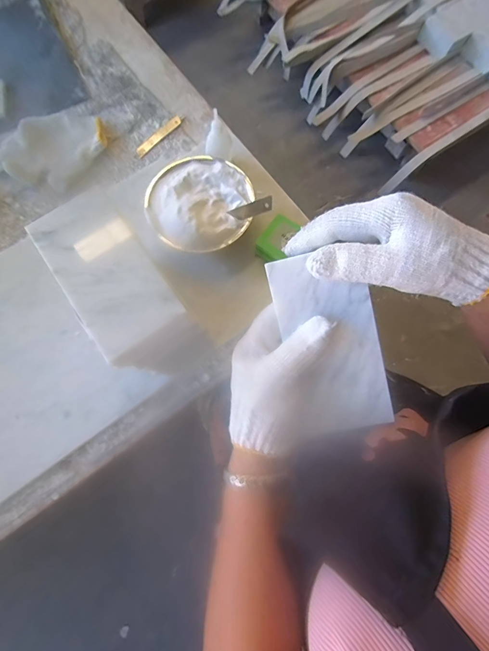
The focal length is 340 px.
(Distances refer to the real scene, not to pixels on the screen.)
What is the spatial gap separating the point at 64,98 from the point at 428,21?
171.2 centimetres

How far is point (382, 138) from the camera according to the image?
1.520m

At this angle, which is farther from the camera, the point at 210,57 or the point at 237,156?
the point at 210,57

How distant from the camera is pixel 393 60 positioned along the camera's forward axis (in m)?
1.537

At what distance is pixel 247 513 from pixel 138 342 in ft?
0.543

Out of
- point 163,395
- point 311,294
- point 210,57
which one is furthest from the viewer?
point 210,57

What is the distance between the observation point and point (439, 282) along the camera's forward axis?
23.9 centimetres

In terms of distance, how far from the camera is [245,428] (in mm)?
273

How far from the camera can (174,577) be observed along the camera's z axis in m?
1.009

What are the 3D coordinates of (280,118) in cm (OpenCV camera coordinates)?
(16.6, -94.8, 156.2)

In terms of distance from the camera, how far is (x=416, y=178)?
1761 millimetres

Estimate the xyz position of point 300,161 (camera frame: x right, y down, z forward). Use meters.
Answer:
(0.268, -0.786, 1.631)

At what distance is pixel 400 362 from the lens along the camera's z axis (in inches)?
11.74

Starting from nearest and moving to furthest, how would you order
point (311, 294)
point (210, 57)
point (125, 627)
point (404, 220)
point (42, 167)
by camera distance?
point (404, 220)
point (311, 294)
point (42, 167)
point (125, 627)
point (210, 57)

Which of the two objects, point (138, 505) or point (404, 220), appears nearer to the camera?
point (404, 220)

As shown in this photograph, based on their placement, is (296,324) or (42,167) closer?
(296,324)

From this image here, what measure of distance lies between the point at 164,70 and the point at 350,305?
58.3 centimetres

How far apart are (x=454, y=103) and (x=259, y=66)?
864 mm

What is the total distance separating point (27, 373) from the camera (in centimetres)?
45.1

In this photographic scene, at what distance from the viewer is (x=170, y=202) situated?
1.530ft

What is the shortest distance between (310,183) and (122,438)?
157.2cm

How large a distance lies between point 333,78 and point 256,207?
4.564 feet

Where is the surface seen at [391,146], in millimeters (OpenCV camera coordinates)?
(640, -779, 1486)
